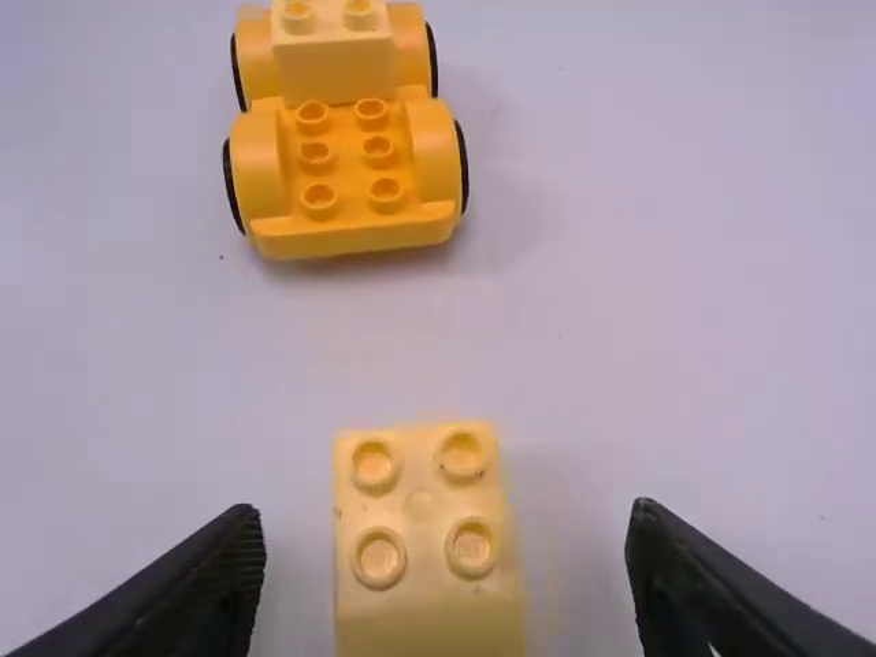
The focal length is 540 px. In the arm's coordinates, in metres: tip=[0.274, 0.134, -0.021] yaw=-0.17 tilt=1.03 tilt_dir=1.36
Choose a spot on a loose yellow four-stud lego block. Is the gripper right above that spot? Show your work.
Loose yellow four-stud lego block: at (426, 549)
Where the gripper would land: (443, 531)
Gap right in the image: about -0.002 m
Gap up in the image: about -0.003 m
Image right, in the arm's axes = (cos(yaw), sin(yaw)) = (cos(-0.17), sin(-0.17)) = (0.986, -0.169)
Image up, in the arm's axes = (-sin(yaw), cos(yaw)) = (0.169, 0.986)
Move = gap right * image right + gap up * image up = -0.002 * (0.986, -0.169) + (-0.003) * (0.169, 0.986) = (-0.002, -0.003) m
New position = tip + move = (0.274, 0.134) + (-0.002, -0.003) = (0.272, 0.131) m
Length of the move = sqrt((-0.002)^2 + (-0.003)^2) = 0.004 m
Lined up (within 0.02 m)? 0.004 < 0.02, so yes
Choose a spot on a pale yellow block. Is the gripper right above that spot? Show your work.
Pale yellow block: at (336, 62)
Where the gripper would land: (443, 531)
Gap right in the image: about -0.029 m
Gap up in the image: about 0.117 m
Image right, in the arm's axes = (cos(yaw), sin(yaw)) = (cos(-0.17), sin(-0.17)) = (0.986, -0.169)
Image up, in the arm's axes = (-sin(yaw), cos(yaw)) = (0.169, 0.986)
Move = gap right * image right + gap up * image up = -0.029 * (0.986, -0.169) + 0.117 * (0.169, 0.986) = (-0.009, 0.120) m
New position = tip + move = (0.274, 0.134) + (-0.009, 0.120) = (0.265, 0.254) m
Length of the move = sqrt((-0.009)^2 + 0.120^2) = 0.120 m
Lined up (within 0.02 m)? 0.120 >= 0.02, so no
